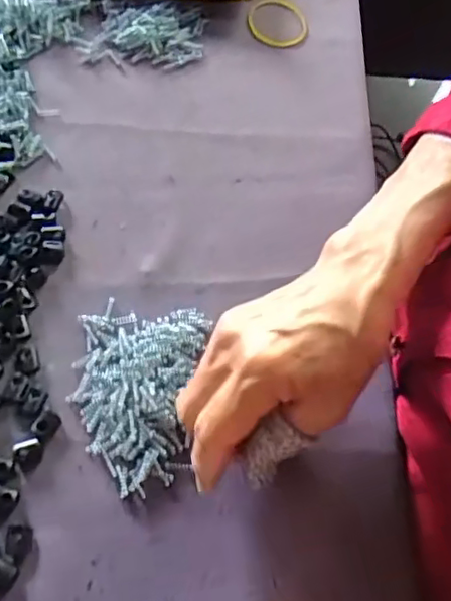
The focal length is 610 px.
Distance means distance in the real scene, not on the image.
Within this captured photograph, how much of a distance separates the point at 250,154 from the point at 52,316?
0.559 feet

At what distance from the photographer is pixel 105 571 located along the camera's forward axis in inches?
12.38

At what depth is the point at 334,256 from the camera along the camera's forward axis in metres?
0.310

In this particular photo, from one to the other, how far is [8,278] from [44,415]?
0.281ft

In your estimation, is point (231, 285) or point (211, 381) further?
point (231, 285)

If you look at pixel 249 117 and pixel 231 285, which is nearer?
pixel 231 285

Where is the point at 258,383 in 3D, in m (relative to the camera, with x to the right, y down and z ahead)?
(0.014, 0.034, 0.267)

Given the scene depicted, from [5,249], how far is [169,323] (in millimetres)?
112

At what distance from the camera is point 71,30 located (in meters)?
0.442

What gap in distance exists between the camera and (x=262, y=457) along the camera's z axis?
302 millimetres

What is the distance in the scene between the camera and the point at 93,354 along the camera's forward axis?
349 millimetres

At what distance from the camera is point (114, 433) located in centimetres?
33.3

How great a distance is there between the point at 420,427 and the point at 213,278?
0.464ft

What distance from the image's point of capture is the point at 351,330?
28.4 cm

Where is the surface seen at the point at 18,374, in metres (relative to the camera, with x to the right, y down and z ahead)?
(-0.117, 0.041, 0.341)

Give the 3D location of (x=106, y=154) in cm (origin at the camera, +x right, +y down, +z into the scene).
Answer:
(-8.2, -10.1, 40.5)

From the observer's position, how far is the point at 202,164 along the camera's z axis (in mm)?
407

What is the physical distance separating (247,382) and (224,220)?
0.506 feet

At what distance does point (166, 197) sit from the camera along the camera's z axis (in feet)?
1.304

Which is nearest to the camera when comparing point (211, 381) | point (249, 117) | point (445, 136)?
point (211, 381)

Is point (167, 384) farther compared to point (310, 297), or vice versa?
point (167, 384)

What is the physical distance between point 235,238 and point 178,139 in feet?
0.279

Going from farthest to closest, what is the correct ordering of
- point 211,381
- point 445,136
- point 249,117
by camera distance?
point 249,117 → point 445,136 → point 211,381
